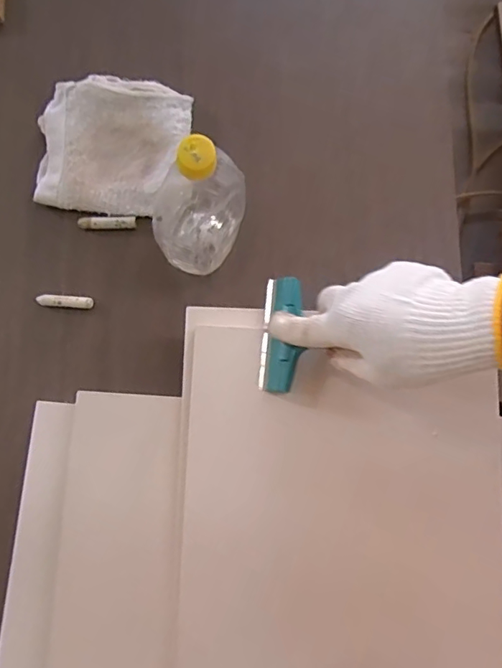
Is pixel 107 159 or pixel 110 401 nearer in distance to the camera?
pixel 110 401

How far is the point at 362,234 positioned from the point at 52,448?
41.1 cm

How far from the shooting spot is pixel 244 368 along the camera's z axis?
1.492 ft

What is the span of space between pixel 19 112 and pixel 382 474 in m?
0.57

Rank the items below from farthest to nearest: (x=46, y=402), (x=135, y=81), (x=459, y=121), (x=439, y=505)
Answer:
1. (x=459, y=121)
2. (x=135, y=81)
3. (x=46, y=402)
4. (x=439, y=505)

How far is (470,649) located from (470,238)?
1039 mm

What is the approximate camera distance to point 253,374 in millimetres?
454

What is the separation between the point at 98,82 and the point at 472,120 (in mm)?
1057

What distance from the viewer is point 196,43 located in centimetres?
59.6

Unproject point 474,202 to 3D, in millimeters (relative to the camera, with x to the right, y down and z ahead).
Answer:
(555, -326, 1303)

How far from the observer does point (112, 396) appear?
483 millimetres

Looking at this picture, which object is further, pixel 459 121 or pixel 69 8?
pixel 459 121

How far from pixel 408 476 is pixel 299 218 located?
1.023ft

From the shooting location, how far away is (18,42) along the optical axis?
0.61 m

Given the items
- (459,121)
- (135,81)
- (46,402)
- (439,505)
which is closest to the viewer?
(439,505)

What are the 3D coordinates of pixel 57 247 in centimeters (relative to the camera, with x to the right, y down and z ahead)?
(-21.6, -9.7, 57.0)

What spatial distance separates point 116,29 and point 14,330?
1.184 feet

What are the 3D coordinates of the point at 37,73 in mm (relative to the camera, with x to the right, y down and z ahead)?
(-251, -306, 603)

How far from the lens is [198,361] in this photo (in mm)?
455

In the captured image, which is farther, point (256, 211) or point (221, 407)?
point (256, 211)

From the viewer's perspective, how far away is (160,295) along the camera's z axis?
564 millimetres

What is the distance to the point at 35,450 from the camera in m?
0.51

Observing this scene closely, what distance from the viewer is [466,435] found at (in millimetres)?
463
